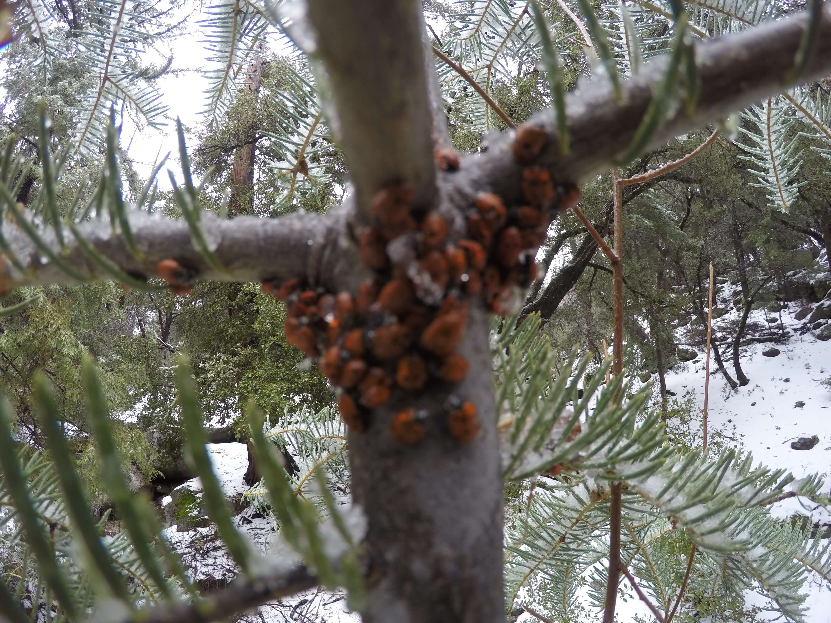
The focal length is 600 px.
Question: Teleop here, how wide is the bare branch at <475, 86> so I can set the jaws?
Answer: 3 mm.

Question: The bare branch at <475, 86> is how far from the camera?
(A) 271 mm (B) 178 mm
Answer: A

